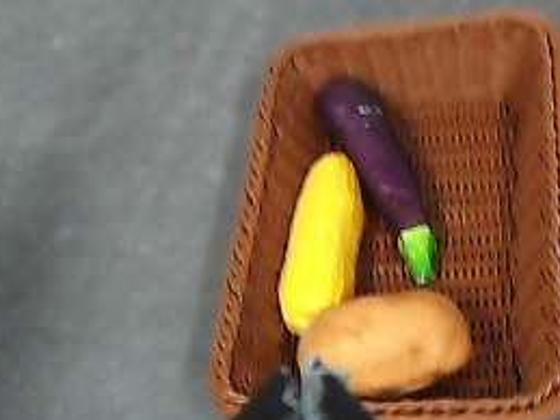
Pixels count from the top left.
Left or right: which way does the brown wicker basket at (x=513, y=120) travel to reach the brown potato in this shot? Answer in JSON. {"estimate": "left"}
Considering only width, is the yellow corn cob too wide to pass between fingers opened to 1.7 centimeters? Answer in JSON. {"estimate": true}
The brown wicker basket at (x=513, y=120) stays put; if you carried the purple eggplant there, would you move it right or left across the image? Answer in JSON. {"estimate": "right"}
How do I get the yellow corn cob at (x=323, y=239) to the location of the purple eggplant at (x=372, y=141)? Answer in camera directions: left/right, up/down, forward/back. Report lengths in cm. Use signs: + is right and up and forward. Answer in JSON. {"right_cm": 3.1, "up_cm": 5.9, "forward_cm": 3.9}
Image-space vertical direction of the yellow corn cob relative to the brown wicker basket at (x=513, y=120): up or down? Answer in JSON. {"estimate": "down"}
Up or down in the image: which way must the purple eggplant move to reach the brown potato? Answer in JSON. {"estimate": "down"}
